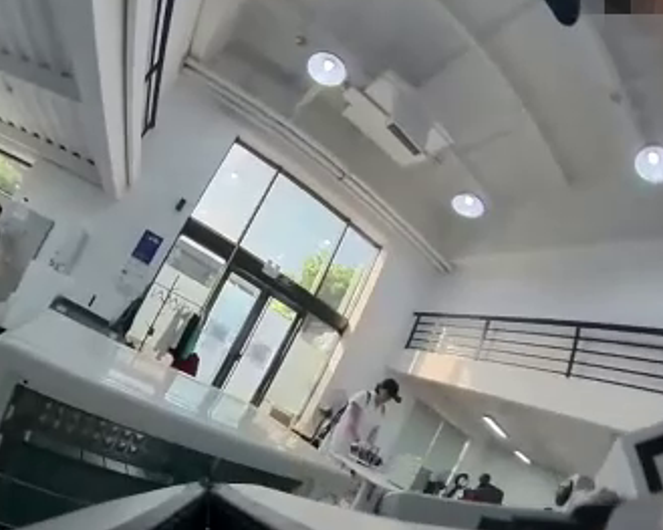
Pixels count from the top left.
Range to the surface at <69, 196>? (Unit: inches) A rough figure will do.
About 124 in.
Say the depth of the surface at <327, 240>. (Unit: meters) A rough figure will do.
About 5.73 m.
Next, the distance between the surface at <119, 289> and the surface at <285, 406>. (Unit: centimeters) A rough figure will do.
About 333 cm.
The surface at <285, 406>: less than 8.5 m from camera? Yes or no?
Yes.
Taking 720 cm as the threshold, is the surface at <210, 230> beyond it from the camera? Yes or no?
No.
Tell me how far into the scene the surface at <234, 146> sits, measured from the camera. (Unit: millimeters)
About 4892 mm.
